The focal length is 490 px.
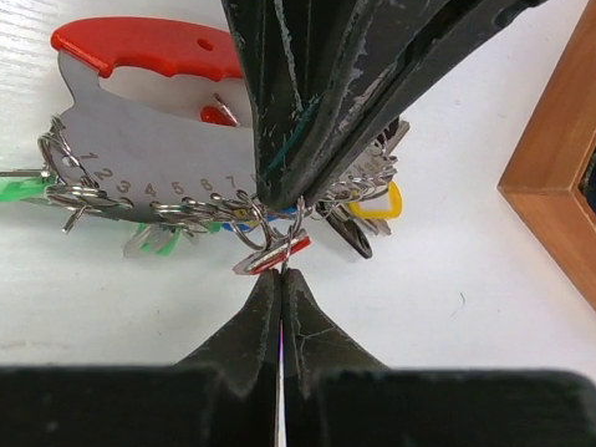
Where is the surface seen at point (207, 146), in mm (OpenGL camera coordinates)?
(-28, 24, -149)

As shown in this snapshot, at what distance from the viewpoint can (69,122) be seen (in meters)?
0.13

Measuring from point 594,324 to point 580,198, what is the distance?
0.18 m

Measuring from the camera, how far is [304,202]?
13.6 cm

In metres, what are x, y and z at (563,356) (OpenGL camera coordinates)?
(0.212, -0.106, -0.389)

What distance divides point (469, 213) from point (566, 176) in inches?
2.31

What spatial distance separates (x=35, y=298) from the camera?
180mm

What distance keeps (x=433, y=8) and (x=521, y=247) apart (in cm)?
30.1

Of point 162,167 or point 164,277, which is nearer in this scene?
point 162,167

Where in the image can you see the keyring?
[146, 141]

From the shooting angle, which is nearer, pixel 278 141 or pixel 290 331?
pixel 290 331

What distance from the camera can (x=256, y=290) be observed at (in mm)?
123

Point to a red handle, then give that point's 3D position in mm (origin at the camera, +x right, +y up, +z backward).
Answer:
[138,45], at (-51, 57, -153)

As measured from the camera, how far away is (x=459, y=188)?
30.3 centimetres

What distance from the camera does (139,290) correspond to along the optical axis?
7.90 inches

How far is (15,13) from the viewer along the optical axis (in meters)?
0.17

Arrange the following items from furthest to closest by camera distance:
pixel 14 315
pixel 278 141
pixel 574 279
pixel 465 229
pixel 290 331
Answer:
pixel 574 279 > pixel 465 229 > pixel 14 315 > pixel 278 141 > pixel 290 331

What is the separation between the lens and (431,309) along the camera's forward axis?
300 millimetres

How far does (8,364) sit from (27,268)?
0.119ft
